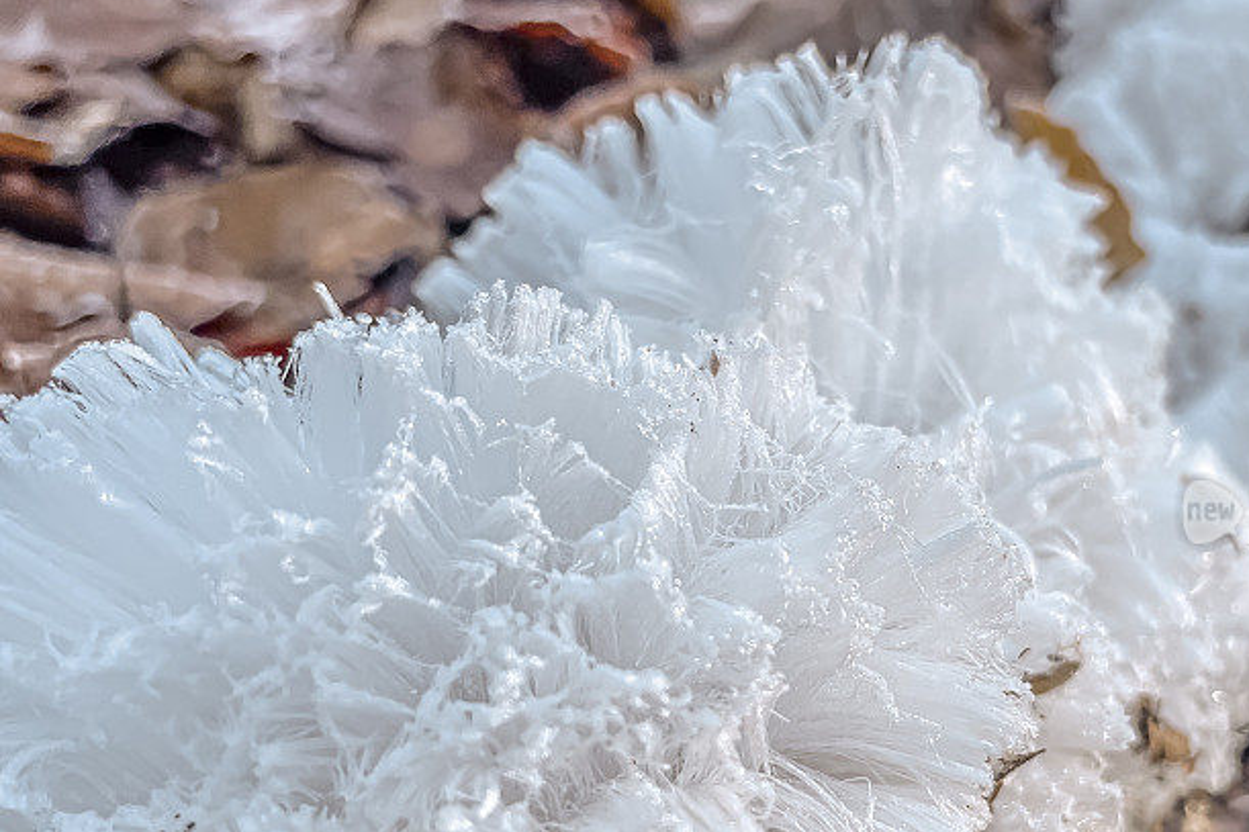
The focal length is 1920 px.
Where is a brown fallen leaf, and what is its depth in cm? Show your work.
Position in the image: (283, 236)
Endpoints: (119, 236), (438, 236)
Span in the image = 438 − 119 = 319 px
Real span ≈ 4.5 cm
Distance = focal length × real span ÷ span in the image = 1920 × 4.5 ÷ 319 = 27.1 cm
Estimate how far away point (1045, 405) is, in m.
0.244
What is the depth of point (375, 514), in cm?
18.3
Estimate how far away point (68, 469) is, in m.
0.192
